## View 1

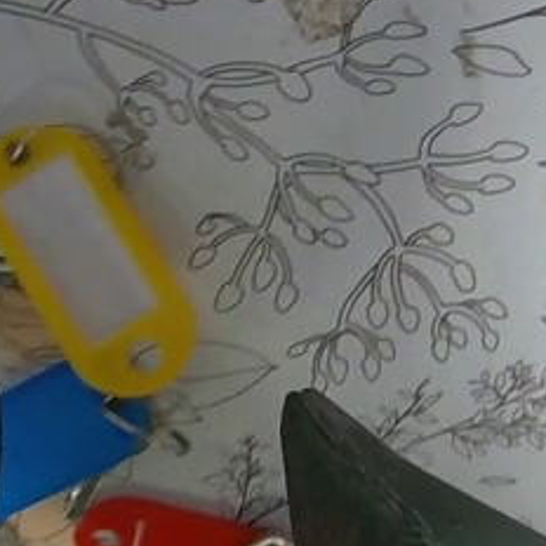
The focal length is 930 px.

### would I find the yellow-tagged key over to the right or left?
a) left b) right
a)

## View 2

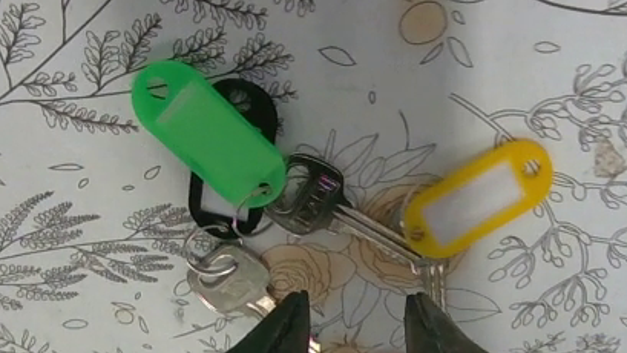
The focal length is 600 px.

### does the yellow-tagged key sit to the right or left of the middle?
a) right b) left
a)

